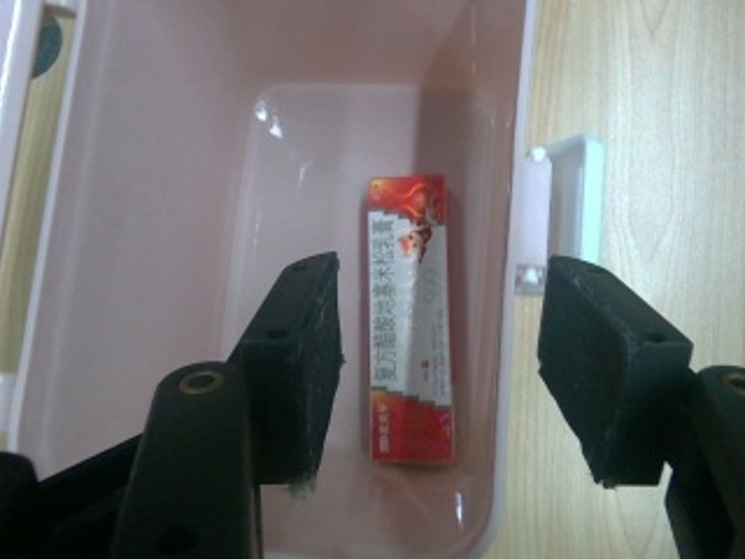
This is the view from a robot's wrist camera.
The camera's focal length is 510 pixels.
Depth to the red packet at column 408, row 199, please. Give it in cm. Round it. Don't use digits. Twenty-six centimetres
For my lab report, what is the width of the red packet at column 408, row 199 in cm? Round it. Don't use digits. Four centimetres
What would the red packet at column 408, row 199 measure tip to tip in cm? Round it. Don't use digits. Fourteen centimetres
